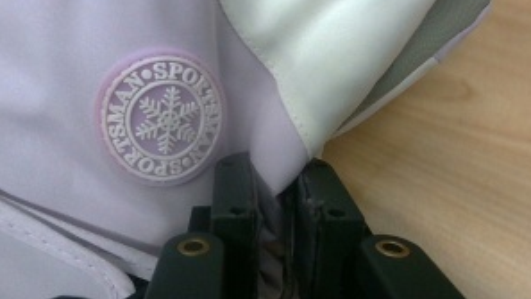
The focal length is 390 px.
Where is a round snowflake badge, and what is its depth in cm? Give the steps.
Pixel: (161, 119)
Edges: (119, 73), (207, 160)
Span in pixels = √((207 - 119)² + (160 - 73)²) = 124 px
Physical span ≈ 2.8 cm
Depth = focal length · physical span / span in pixels = 390 · 2.8 / 124 = 8.8 cm
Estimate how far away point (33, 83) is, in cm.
8.2
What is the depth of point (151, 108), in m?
0.084
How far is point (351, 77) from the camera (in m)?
0.089
